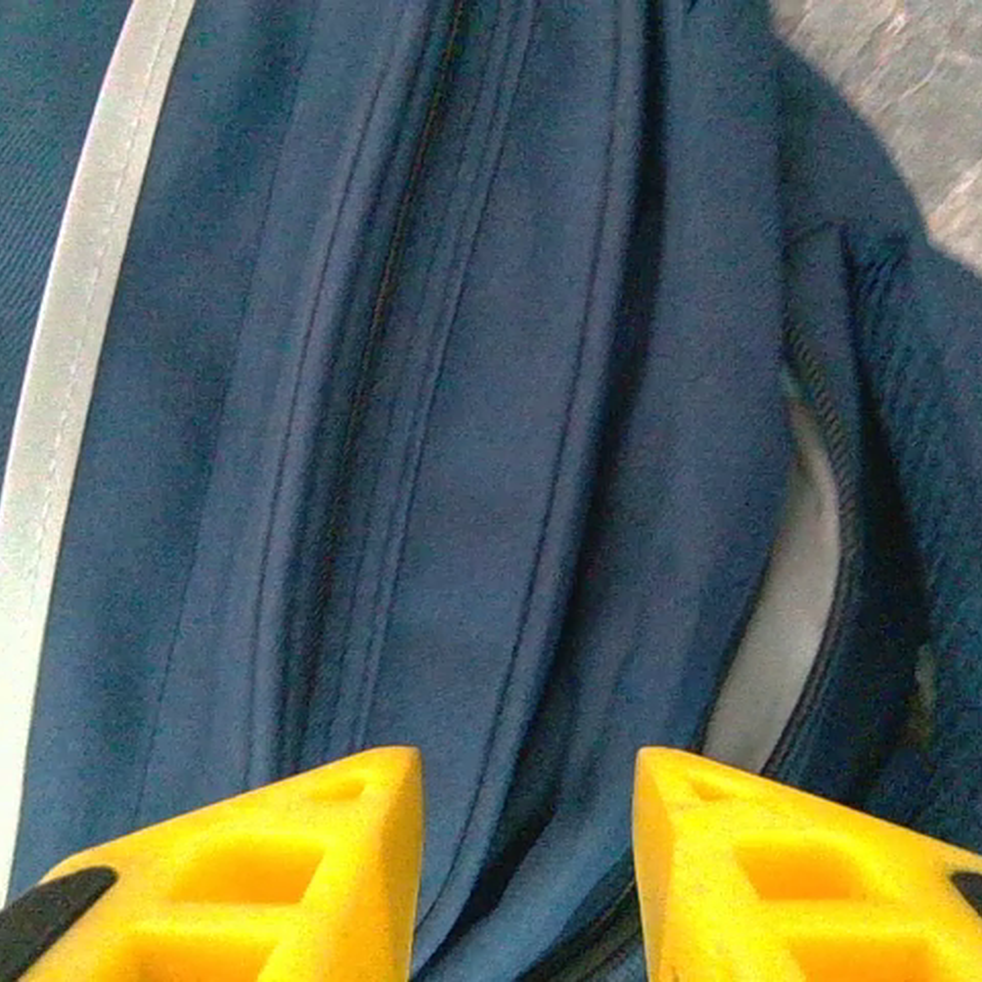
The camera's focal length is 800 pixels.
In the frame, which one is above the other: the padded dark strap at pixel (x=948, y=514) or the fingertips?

the padded dark strap at pixel (x=948, y=514)

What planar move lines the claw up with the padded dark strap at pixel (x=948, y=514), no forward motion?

right: 6.0 cm / up: 1.8 cm

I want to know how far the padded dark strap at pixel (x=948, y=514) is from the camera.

11.5 cm

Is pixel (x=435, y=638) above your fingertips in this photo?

yes

